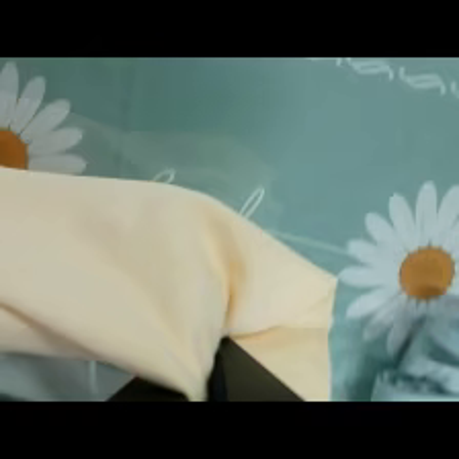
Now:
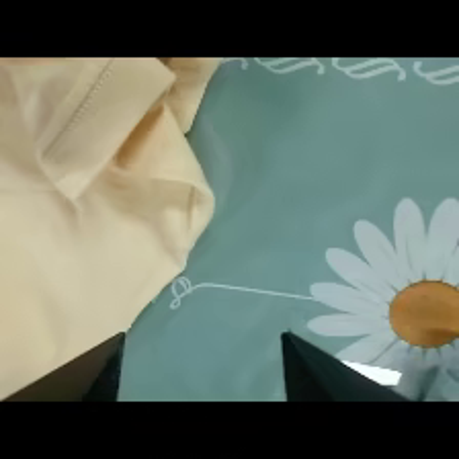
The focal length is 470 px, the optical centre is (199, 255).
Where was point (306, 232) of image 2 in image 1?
[352, 199]
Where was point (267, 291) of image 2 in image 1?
[312, 243]
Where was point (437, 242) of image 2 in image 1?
[443, 219]
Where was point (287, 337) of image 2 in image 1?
on the gripper
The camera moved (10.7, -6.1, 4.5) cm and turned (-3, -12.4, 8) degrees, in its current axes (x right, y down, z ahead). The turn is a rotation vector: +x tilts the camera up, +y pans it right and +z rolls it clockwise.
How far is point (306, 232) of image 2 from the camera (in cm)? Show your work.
In image 1: (352, 199)
Lens distortion: small
With the camera's turn undone = (352, 199) rotated by (3, 12.4, -8) degrees = (464, 136)
Shift in x = 464 - 306 = 158 px
Pixels from centre = 464 - 199 = 265 px
Depth = (focal length * move right - pixels from centre * move ahead) / shift = (470 * 10.7 - 265 * 4.5) / 158 = (5029 - 1192.5) / 158 = 3836.5 / 158 = 24.3 cm
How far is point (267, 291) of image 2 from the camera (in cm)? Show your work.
In image 1: (312, 243)
Lens distortion: small
With the camera's turn undone = (312, 243) rotated by (3, 12.4, -8) degrees = (423, 192)
Shift in x = 423 - 267 = 156 px
Pixels from centre = 423 - 199 = 224 px
Depth = (focal length * move right - pixels from centre * move ahead) / shift = (470 * 10.7 - 224 * 4.5) / 156 = (5029 - 1008) / 156 = 4021 / 156 = 25.8 cm
